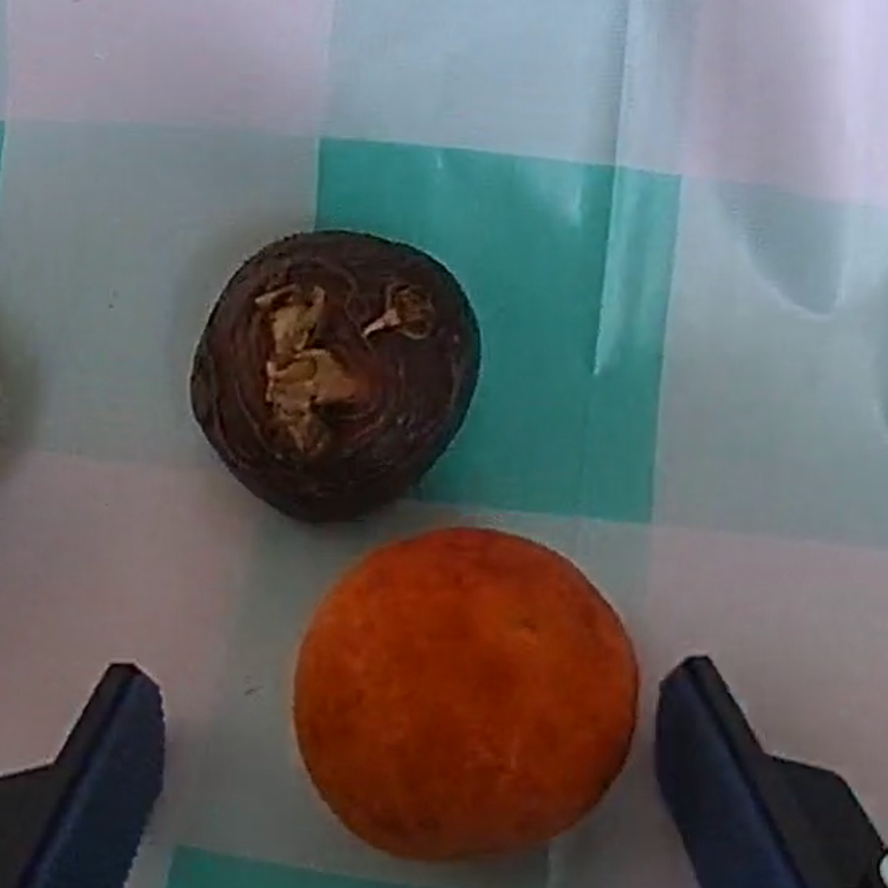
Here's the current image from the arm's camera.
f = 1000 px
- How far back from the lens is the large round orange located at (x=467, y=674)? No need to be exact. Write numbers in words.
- Four inches.
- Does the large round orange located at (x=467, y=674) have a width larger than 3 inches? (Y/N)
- N.
